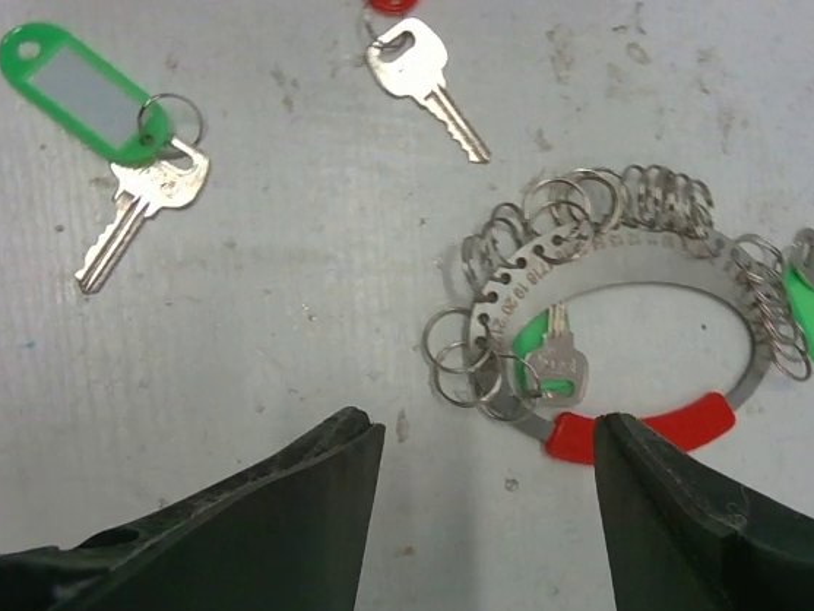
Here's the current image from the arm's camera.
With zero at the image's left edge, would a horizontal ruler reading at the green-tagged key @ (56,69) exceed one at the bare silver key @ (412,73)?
No
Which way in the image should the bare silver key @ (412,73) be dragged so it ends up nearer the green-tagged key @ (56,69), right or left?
Left
